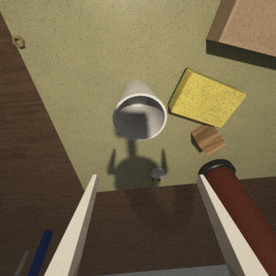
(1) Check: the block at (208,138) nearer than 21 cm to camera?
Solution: no
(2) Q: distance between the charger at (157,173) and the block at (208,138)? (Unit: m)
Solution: 0.151 m
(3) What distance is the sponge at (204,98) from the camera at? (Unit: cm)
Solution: 25.5 cm
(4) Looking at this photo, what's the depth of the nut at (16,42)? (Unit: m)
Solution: 0.222 m
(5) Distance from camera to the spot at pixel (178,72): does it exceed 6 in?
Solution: yes
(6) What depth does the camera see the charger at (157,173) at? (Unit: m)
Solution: 0.386 m
